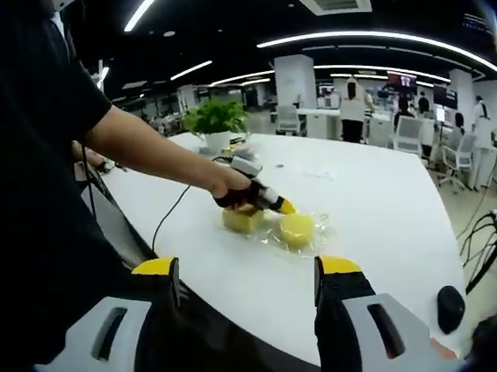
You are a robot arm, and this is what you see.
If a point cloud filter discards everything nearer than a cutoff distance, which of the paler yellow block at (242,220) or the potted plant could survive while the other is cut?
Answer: the potted plant
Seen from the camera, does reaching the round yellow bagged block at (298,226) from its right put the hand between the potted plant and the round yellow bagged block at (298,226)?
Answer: no
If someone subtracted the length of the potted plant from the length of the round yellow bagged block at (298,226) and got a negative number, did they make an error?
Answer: no
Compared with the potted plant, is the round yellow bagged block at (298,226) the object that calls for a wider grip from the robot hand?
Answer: no
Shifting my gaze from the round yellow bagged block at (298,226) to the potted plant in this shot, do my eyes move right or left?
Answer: left
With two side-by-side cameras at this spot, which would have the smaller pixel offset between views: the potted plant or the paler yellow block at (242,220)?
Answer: the potted plant
